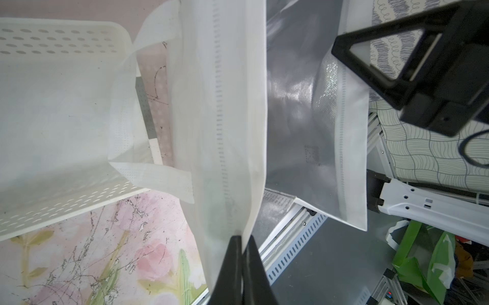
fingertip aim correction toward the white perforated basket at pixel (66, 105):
left 27.0 cm; up 2.4 cm
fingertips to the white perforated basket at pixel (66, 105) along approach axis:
20.2 cm
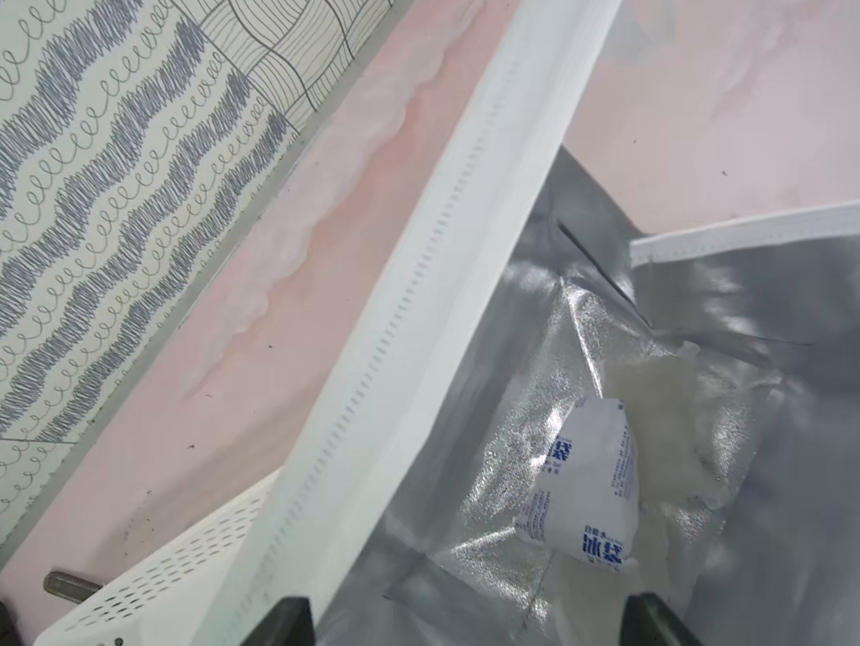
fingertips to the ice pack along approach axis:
16.6 cm
